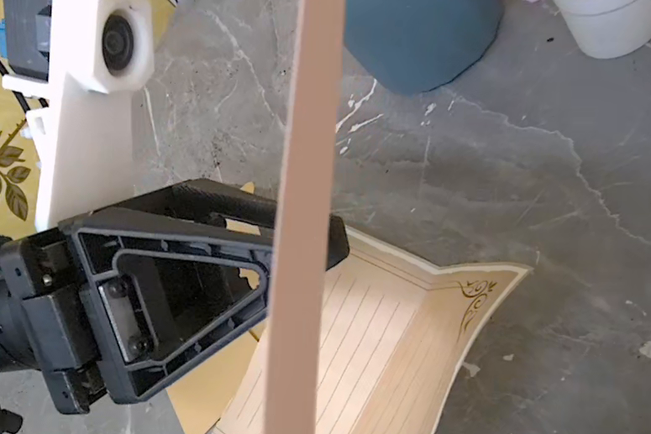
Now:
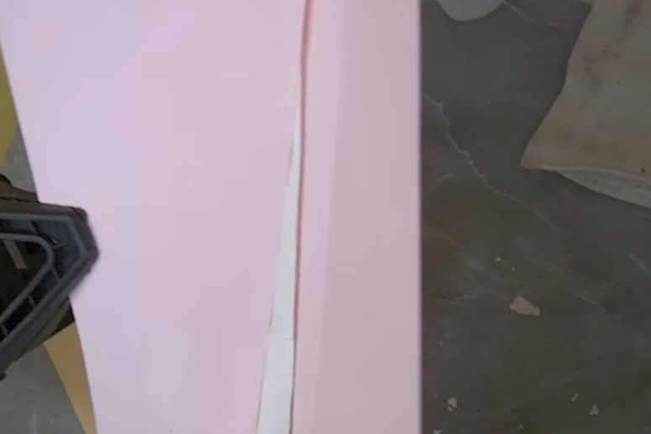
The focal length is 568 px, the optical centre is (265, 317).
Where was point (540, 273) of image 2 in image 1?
out of view
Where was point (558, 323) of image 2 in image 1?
out of view
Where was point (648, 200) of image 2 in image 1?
out of view
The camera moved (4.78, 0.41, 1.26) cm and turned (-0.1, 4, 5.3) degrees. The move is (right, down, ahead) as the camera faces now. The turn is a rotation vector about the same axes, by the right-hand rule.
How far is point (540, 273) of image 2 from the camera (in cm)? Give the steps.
In image 1: out of view, so can't triangulate
Depth by eye: about 29.4 cm
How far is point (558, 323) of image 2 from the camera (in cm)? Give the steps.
In image 1: out of view, so can't triangulate
Depth by eye: about 28.1 cm
